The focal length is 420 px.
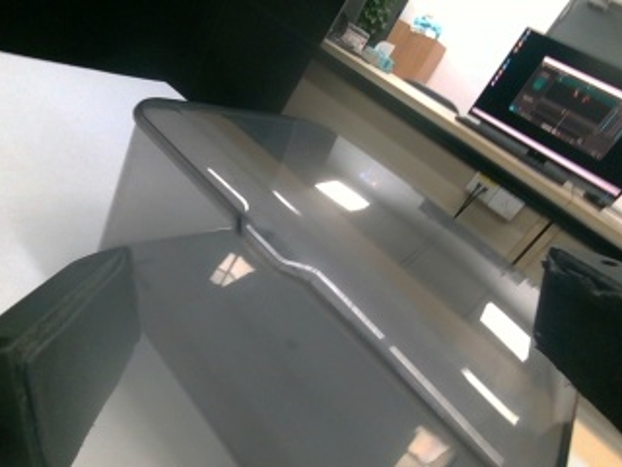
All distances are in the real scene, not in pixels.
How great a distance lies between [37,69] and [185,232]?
0.349 metres

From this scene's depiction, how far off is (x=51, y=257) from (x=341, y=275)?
0.173m

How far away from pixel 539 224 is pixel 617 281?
138.9 cm

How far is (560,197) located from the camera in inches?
48.15

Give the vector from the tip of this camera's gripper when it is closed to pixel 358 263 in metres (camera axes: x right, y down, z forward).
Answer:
(0.014, 0.006, 0.065)

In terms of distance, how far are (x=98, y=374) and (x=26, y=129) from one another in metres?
0.326

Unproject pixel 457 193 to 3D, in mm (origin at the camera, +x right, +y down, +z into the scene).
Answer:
(480, -131, 1398)

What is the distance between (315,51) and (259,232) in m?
1.190

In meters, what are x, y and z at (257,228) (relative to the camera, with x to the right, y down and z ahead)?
(-0.021, -0.002, 0.168)

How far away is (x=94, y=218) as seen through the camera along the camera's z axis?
0.907 ft

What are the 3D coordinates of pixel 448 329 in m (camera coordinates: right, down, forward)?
(0.055, 0.038, 0.170)

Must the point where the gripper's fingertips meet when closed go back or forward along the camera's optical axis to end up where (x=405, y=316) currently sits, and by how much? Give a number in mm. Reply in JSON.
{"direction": "forward", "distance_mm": 49}

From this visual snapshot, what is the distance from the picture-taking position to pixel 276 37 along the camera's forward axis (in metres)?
1.295

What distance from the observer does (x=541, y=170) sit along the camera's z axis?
4.861ft

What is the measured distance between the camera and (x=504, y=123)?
5.345 ft

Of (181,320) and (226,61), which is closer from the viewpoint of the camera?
(181,320)

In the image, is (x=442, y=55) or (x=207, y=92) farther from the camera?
(x=442, y=55)

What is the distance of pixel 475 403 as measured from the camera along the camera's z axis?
139 millimetres

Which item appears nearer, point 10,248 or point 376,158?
point 10,248

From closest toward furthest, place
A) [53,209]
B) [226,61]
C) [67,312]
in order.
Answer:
[67,312] < [53,209] < [226,61]

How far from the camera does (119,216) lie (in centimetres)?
23.0

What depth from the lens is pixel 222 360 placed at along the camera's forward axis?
0.620 feet

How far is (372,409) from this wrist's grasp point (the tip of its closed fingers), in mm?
64

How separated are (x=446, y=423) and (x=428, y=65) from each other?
3.898m

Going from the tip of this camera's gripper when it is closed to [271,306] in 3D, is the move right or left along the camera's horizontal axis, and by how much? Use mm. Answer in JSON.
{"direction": "left", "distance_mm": 21}

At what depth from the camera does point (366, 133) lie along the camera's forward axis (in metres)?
1.550

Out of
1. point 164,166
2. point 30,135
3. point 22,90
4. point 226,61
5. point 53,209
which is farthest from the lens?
point 226,61
